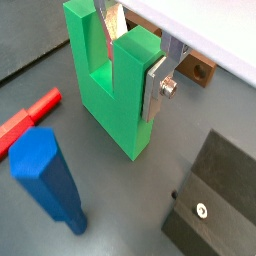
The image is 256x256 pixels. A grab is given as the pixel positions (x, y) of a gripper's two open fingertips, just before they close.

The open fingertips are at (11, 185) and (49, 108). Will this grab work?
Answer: No

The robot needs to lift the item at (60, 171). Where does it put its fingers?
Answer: [[20, 223], [84, 155]]

